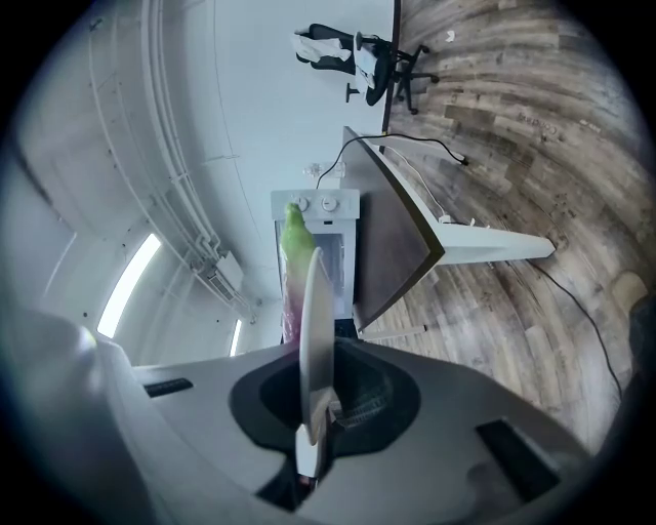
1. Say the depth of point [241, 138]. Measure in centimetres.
158.0 centimetres.
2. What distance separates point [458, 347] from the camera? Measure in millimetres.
762 millimetres.
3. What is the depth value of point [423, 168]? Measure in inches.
43.1 inches.
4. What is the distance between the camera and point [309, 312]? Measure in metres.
0.089 metres.
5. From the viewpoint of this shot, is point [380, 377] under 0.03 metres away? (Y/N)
N.
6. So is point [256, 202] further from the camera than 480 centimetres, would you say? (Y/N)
N.
